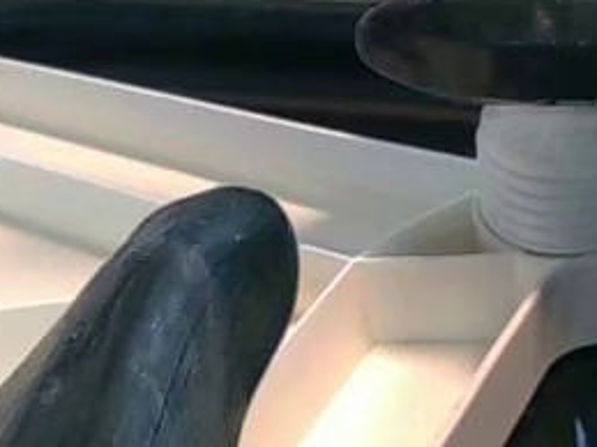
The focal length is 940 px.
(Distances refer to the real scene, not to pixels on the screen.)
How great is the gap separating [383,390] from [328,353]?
0.68 inches

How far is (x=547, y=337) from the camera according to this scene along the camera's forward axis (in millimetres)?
243

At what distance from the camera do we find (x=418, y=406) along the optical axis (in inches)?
9.51

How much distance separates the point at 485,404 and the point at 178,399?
0.159m

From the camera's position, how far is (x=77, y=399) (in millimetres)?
67

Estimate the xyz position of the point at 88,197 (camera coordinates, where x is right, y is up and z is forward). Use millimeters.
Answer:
(-68, 9, 319)

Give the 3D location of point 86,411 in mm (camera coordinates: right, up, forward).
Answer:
(-14, -13, 66)

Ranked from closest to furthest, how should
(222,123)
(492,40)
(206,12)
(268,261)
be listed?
(268,261) < (492,40) < (222,123) < (206,12)

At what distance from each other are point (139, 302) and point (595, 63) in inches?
6.24

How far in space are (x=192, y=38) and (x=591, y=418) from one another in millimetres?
256

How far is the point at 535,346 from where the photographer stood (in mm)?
238

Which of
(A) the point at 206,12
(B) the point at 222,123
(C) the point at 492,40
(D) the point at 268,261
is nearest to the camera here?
(D) the point at 268,261

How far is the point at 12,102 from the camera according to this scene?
1.309 ft

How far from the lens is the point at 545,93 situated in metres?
0.214

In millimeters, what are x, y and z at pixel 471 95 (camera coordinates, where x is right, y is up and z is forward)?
(42, 31, 224)

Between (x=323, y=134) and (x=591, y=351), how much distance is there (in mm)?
109

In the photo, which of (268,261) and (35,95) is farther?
(35,95)

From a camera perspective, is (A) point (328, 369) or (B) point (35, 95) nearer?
(A) point (328, 369)

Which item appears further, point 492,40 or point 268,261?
point 492,40

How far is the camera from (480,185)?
0.257m

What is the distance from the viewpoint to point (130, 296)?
7.6cm

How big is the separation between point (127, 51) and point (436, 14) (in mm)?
247

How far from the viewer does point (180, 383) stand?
0.239 feet
